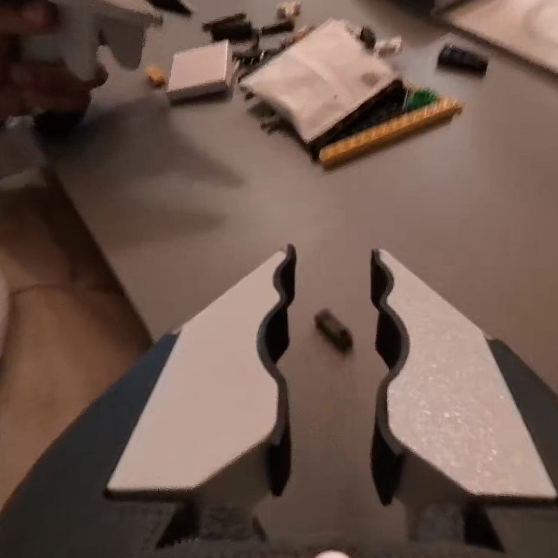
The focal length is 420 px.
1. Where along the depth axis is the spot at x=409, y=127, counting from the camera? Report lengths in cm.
27.6
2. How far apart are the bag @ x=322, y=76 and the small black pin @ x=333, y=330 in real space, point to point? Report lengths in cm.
19.8
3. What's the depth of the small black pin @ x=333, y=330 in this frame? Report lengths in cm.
20.2
